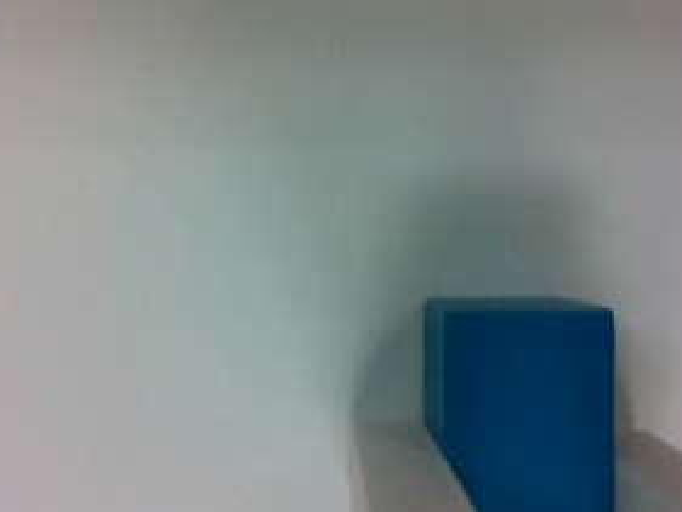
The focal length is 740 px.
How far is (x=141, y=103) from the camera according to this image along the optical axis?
1.362ft

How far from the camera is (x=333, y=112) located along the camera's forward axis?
1.377 feet

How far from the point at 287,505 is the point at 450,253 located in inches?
6.76

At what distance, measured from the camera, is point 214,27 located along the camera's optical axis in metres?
0.415

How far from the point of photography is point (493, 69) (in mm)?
424

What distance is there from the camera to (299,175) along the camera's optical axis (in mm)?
420

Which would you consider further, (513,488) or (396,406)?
(396,406)

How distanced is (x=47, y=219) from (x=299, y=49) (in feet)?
0.557

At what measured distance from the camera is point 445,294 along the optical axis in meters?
0.428

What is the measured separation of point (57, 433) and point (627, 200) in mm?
349

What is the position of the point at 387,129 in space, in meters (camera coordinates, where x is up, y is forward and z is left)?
(0.072, 0.422, -0.026)

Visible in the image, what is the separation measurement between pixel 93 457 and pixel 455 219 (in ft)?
0.804

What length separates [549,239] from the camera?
0.430 metres

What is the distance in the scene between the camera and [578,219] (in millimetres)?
430

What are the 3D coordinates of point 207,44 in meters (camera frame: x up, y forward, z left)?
(0.118, 0.415, 0.074)

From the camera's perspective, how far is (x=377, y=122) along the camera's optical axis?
421 millimetres

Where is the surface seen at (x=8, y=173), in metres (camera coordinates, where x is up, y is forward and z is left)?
(0.046, 0.414, 0.184)

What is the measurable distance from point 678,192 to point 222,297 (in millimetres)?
267

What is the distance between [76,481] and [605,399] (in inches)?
11.40
